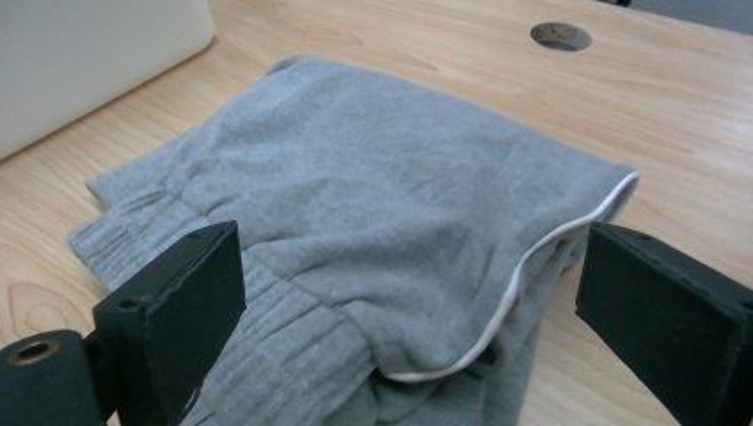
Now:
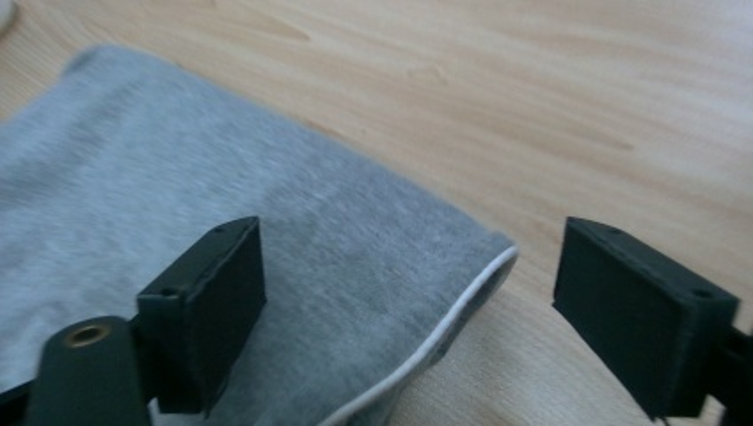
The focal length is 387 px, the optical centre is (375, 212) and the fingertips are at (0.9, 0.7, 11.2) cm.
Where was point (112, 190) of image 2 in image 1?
[336, 135]
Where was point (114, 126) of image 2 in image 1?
[329, 98]
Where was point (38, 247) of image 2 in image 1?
[289, 163]
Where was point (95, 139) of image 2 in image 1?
[317, 105]
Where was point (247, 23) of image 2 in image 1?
[389, 57]
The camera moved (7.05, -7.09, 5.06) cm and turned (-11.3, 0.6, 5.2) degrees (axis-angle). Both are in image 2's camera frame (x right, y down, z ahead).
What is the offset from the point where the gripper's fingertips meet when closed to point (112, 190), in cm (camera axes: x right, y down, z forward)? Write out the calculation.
Same point in image 1: (336, 135)
Lens distortion: small
With the camera's turn undone = (336, 135) rotated by (11.3, -0.6, -5.2) degrees = (319, 56)
Disparity in x = 319 - 112 = 207 px
Pixels from centre = 319 - 375 = -56 px
Depth = (focal length × move right - pixels from centre × move ahead) / disparity = (387 × 7.05 - (-56) × 5.06) / 207 = (2728.35 - (-283.36)) / 207 = 3011.71 / 207 = 14.5 cm
Right of the camera = (x - centre x) × depth / focal length = (112 - 375) × 14.5 / 387 = -9.9 cm
Down from the camera = (y - centre y) × depth / focal length = (190 - 212) × 14.5 / 387 = -0.8 cm
Offset = (right, down, depth) - fingertips = (-9.9, -0.8, 14.5) - (0.9, 0.7, 11.2) = (-10.8, -1.5, 3.3) cm
Between the fingers? no
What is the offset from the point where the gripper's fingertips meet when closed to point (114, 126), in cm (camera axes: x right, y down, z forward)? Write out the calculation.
Same point in image 1: (329, 98)
Lens distortion: small
With the camera's turn undone = (329, 98) rotated by (11.3, -0.6, -5.2) degrees = (306, 14)
Disparity in x = 306 - 114 = 192 px
Pixels from centre = 306 - 375 = -69 px
Depth = (focal length × move right - pixels from centre × move ahead) / disparity = (387 × 7.05 - (-69) × 5.06) / 192 = (2728.35 - (-349.14)) / 192 = 3077.49 / 192 = 16.0 cm
Right of the camera = (x - centre x) × depth / focal length = (114 - 375) × 16.0 / 387 = -10.8 cm
Down from the camera = (y - centre y) × depth / focal length = (126 - 212) × 16.0 / 387 = -3.6 cm
Offset = (right, down, depth) - fingertips = (-10.8, -3.6, 16.0) - (0.9, 0.7, 11.2) = (-11.7, -4.3, 4.8) cm
Between the fingers? no
